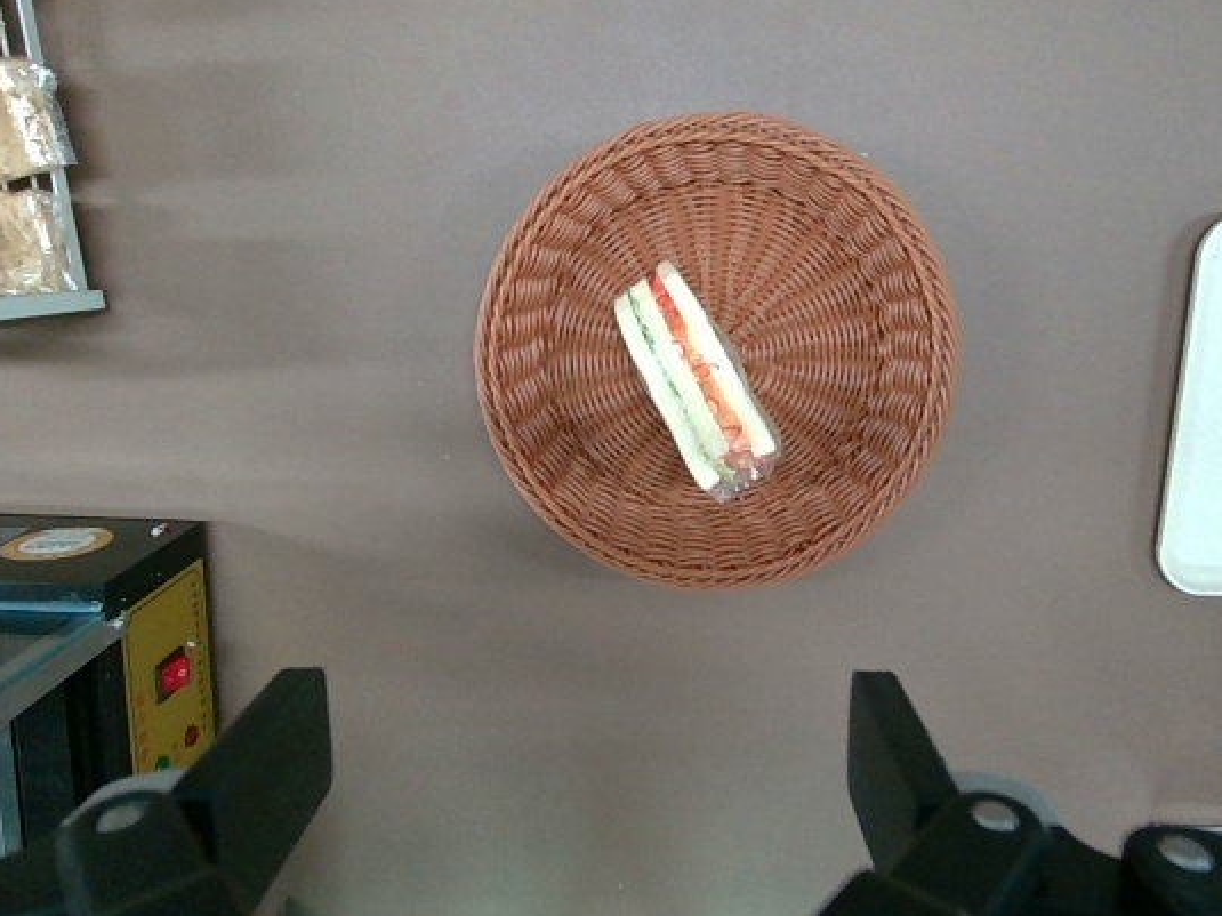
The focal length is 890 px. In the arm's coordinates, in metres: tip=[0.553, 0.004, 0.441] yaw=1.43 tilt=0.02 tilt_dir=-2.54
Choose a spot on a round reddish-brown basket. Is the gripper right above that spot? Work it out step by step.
Round reddish-brown basket: pixel (553, 435)
Where the gripper would land: (645, 397)
Gap right in the picture ≈ -0.062 m
Gap up in the picture ≈ -0.034 m
Picture right, in the arm's axes = (cos(yaw), sin(yaw)) = (cos(1.43), sin(1.43)) = (0.140, 0.990)
Picture up, in the arm's axes = (-sin(yaw), cos(yaw)) = (-0.990, 0.140)
Move = gap right * picture right + gap up * picture up = -0.062 * (0.140, 0.990) + (-0.034) * (-0.990, 0.140) = (0.025, -0.066) m
Goal = tip + move = (0.553, 0.004) + (0.025, -0.066) = (0.578, -0.062) m
Length of the move = sqrt(0.025^2 + (-0.066)^2) = 0.071 m
Lined up (within 0.02 m)? 0.071 >= 0.02, so no
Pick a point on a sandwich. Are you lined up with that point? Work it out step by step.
Sandwich: pixel (700, 387)
Where the gripper would land: (645, 397)
Gap right in the picture ≈ 0.031 m
Gap up in the picture ≈ 0.007 m
Picture right, in the arm's axes = (cos(yaw), sin(yaw)) = (cos(1.43), sin(1.43)) = (0.140, 0.990)
Picture up, in the arm's axes = (-sin(yaw), cos(yaw)) = (-0.990, 0.140)
Move = gap right * picture right + gap up * picture up = 0.031 * (0.140, 0.990) + 0.007 * (-0.990, 0.140) = (-0.003, 0.032) m
Goal = tip + move = (0.553, 0.004) + (-0.003, 0.032) = (0.550, 0.036) m
Length of the move = sqrt((-0.003)^2 + 0.032^2) = 0.032 m
Lined up (within 0.02 m)? 0.032 >= 0.02, so no
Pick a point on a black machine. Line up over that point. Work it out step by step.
Black machine: pixel (62, 640)
Where the gripper would land: (645, 397)
Gap right in the picture ≈ -0.311 m
Gap up in the picture ≈ -0.119 m
Picture right, in the arm's axes = (cos(yaw), sin(yaw)) = (cos(1.43), sin(1.43)) = (0.140, 0.990)
Picture up, in the arm's axes = (-sin(yaw), cos(yaw)) = (-0.990, 0.140)
Move = gap right * picture right + gap up * picture up = -0.311 * (0.140, 0.990) + (-0.119) * (-0.990, 0.140) = (0.074, -0.325) m
Goal = tip + move = (0.553, 0.004) + (0.074, -0.325) = (0.627, -0.321) m
Length of the move = sqrt(0.074^2 + (-0.325)^2) = 0.333 m
Already lined up (within 0.02 m)? 0.333 >= 0.02, so no
